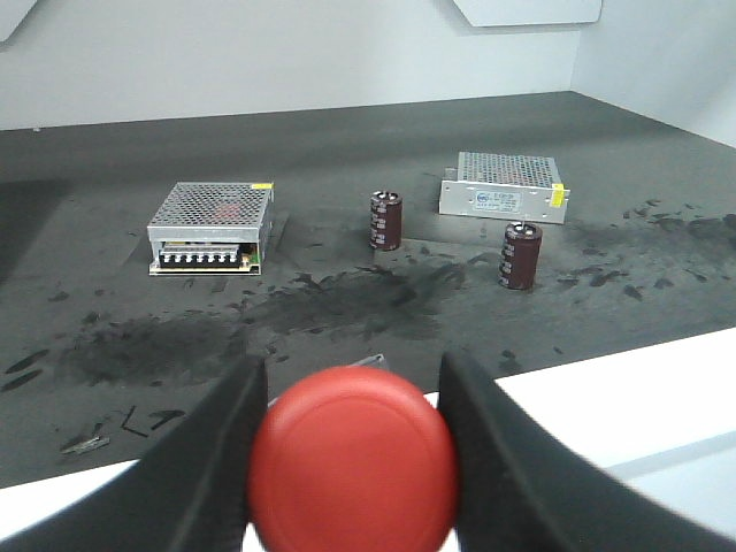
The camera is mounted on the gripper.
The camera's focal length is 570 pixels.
Point (637, 528) lies at roughly 6.2 cm from the camera.
From the look of it, point (188, 449) is 8.0 cm from the camera.
Of point (719, 484) and point (143, 309), the one nearer the lens is point (719, 484).
Checking point (85, 170) against point (205, 266), the farther from the camera turns out to be point (85, 170).
In camera coordinates, point (457, 159) has a depth of 78.2 cm.
Straight-line distance, point (143, 309) to point (188, 449): 40.1 cm.
The distance of point (85, 170) from point (205, 266) is about 33.5 cm.
